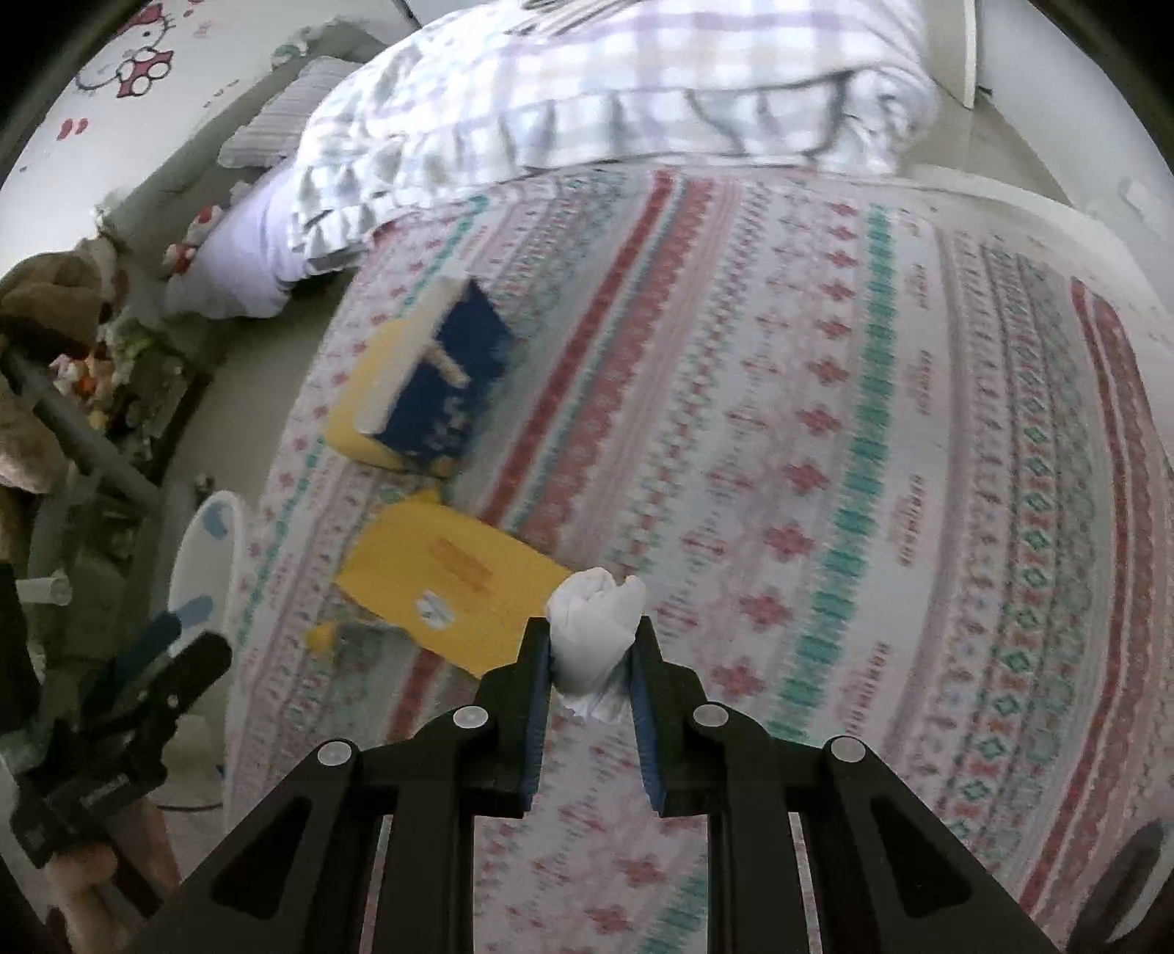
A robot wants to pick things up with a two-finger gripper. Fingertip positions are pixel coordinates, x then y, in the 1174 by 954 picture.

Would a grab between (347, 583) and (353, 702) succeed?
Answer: No

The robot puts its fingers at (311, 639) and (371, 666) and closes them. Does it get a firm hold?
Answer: Yes

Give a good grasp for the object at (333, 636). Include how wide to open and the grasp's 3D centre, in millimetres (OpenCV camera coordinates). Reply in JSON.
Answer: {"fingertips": [[339, 677], [345, 605]], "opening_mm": 38, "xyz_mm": [-128, 65, 203]}

